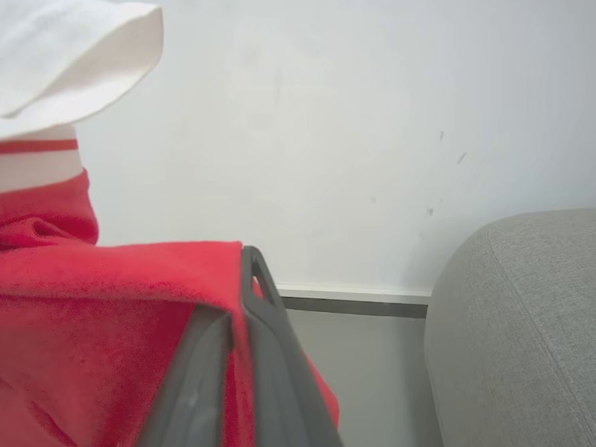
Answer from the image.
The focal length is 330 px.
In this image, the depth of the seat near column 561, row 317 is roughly 11.7 inches.
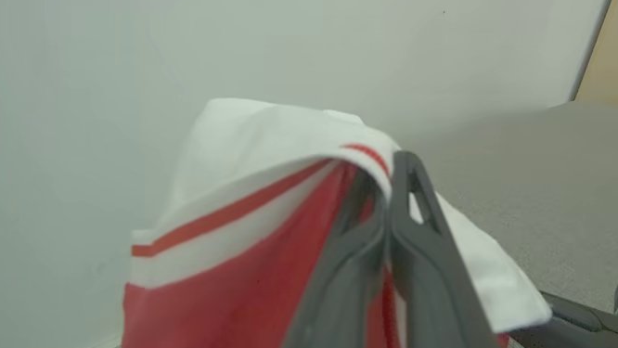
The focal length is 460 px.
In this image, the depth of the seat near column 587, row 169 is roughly 27.4 inches.
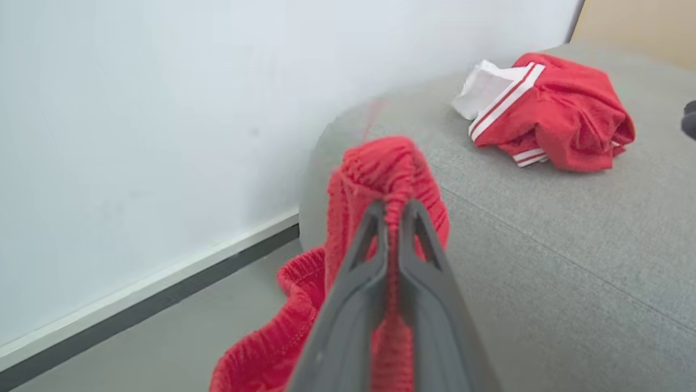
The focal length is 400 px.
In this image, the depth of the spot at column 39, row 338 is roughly 19.7 inches.
